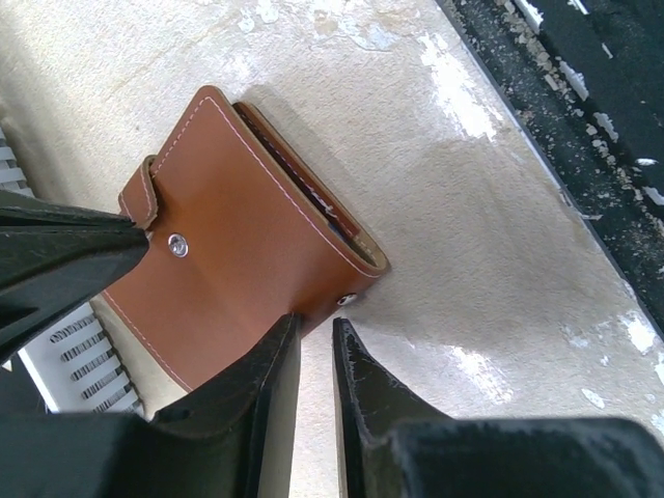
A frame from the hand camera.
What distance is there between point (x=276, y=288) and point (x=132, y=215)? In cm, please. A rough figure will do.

It's about 6 centimetres.

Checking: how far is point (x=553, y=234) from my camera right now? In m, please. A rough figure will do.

0.12 metres.

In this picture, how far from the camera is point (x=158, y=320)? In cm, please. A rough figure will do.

17 centimetres from the camera.

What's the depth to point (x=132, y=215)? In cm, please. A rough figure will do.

Estimated at 16 centimetres.

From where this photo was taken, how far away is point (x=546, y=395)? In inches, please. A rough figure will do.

5 inches.

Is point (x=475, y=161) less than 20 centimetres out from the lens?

yep

